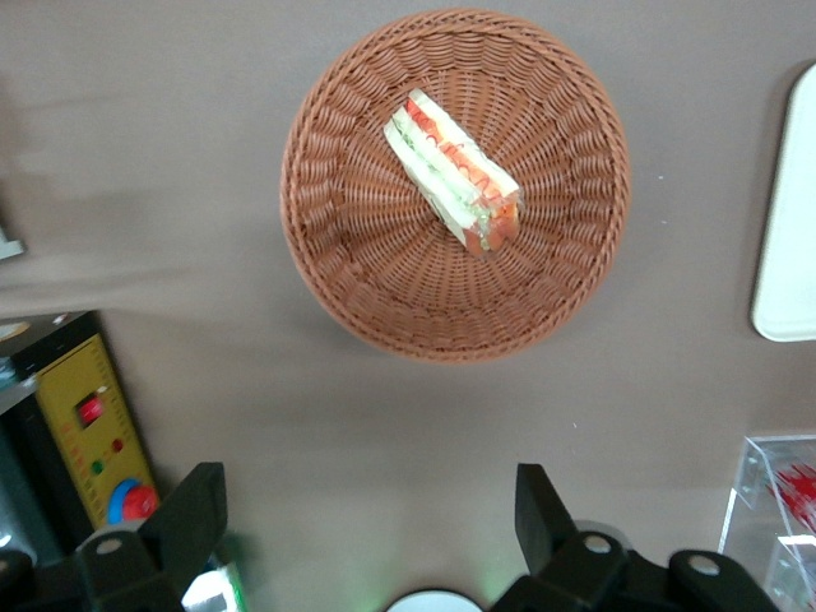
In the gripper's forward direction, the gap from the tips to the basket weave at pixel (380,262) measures 33.2 cm.
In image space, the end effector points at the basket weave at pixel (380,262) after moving up.
